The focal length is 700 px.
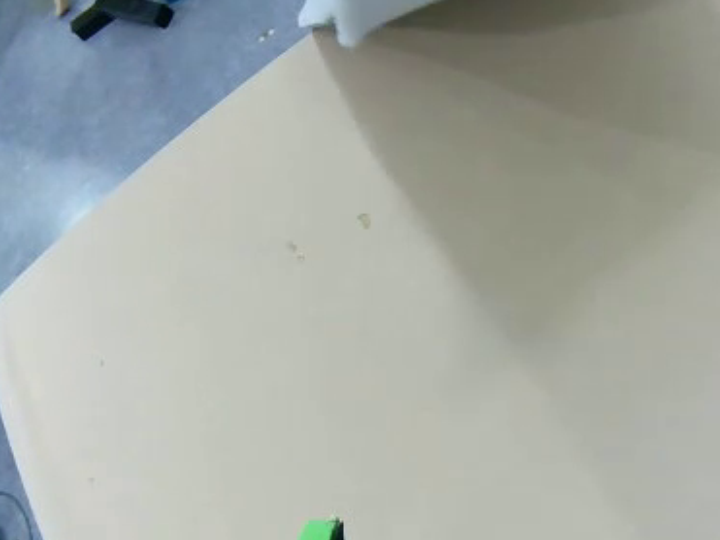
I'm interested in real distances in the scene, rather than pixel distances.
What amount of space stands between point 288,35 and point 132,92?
51.2cm

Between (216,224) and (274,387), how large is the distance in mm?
146

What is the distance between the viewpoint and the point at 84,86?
2.073 metres

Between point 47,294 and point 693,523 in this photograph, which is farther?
point 47,294

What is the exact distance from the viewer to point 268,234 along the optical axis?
1.736 ft

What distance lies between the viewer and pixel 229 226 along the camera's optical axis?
54.6 centimetres

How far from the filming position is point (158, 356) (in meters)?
0.533

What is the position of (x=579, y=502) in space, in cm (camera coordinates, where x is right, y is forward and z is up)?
(12.9, 38.6, -13.7)

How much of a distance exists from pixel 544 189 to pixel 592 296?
3.24 inches

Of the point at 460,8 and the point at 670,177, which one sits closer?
the point at 670,177

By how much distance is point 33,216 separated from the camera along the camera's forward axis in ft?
6.446

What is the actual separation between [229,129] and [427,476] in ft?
1.083

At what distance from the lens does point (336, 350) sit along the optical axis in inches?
18.80

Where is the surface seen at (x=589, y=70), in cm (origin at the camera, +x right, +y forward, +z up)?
(16.3, 47.7, 14.6)

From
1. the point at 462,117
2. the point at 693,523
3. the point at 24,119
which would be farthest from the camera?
the point at 24,119

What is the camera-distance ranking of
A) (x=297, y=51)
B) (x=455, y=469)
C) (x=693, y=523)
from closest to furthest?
(x=693, y=523) → (x=455, y=469) → (x=297, y=51)

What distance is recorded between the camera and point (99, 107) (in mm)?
2005

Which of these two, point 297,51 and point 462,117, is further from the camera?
point 297,51

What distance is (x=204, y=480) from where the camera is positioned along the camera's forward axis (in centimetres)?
48.2

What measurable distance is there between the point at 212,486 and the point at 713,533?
33.6 centimetres

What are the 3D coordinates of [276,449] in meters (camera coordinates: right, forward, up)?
(-0.058, 0.470, -0.122)

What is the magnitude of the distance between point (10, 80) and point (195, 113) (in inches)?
37.83

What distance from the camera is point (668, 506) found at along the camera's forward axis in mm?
366
